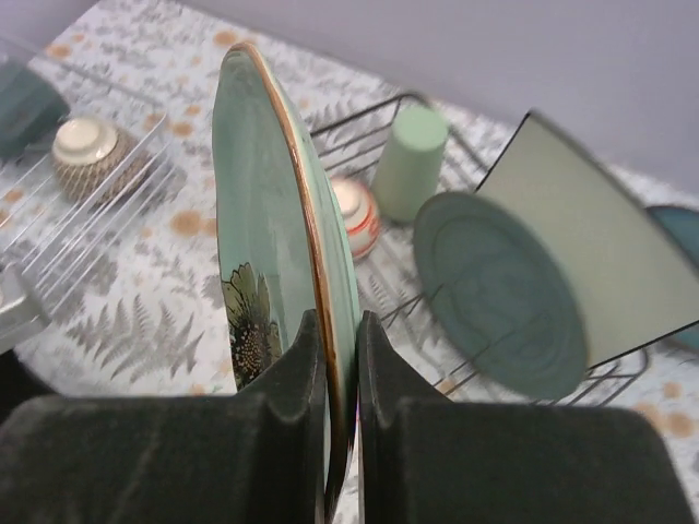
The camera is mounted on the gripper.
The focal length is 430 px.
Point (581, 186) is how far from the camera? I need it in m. Its depth is about 0.362 meters.
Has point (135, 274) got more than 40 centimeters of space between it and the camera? yes
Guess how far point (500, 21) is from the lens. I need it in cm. 56.3 centimeters.
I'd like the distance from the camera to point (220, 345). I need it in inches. It's roughly 19.7 inches from the lens.
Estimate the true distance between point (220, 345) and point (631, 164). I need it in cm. The distance is about 65.5 centimeters.
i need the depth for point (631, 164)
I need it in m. 0.654 meters.
